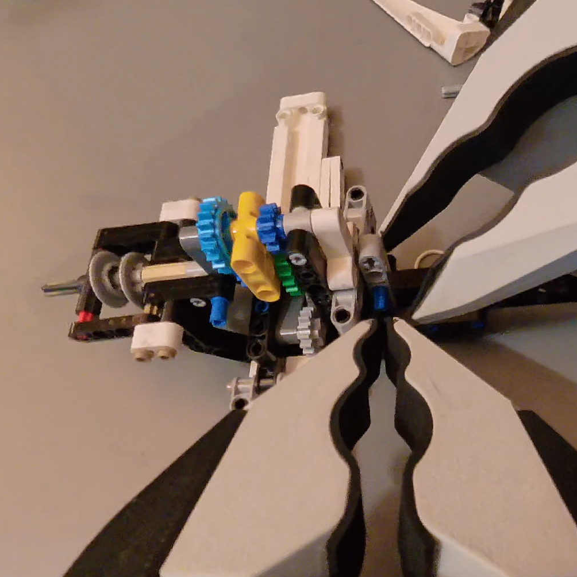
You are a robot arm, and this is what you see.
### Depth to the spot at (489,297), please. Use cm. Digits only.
12.6

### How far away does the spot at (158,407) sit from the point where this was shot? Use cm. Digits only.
18.2

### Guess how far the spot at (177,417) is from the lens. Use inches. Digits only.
7.0

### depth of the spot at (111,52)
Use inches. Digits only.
11.8

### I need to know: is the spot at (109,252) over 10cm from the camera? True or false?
True

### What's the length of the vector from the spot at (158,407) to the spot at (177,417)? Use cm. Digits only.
0.9

